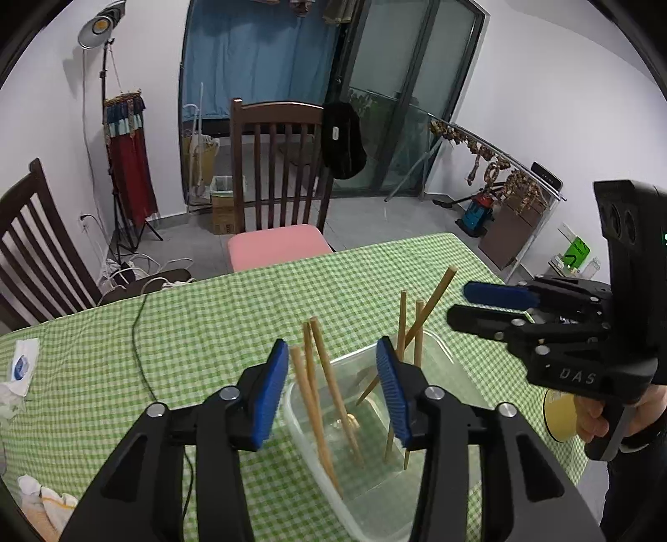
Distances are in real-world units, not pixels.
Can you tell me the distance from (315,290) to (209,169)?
1870 mm

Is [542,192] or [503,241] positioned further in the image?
[503,241]

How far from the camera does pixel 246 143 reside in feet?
8.084

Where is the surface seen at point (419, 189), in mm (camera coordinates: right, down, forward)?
(970, -990, 2534)

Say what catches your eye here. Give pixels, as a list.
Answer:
- clear container [442,350]

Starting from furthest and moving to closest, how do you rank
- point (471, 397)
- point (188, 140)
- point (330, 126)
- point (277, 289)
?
point (188, 140) > point (330, 126) > point (277, 289) > point (471, 397)

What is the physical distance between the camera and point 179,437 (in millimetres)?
58

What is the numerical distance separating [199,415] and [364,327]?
0.372m

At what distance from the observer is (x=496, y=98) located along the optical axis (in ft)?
5.278

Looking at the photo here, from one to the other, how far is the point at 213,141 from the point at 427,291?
2033mm

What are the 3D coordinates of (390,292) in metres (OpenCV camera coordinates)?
(0.118, 0.022, 0.489)

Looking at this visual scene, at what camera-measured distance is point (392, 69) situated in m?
1.443

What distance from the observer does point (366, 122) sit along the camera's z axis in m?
1.797

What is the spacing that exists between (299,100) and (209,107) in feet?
3.204

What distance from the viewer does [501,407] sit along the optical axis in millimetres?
62

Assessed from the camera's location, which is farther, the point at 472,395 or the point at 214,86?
the point at 214,86

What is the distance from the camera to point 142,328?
0.325 metres

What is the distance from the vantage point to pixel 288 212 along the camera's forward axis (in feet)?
6.382
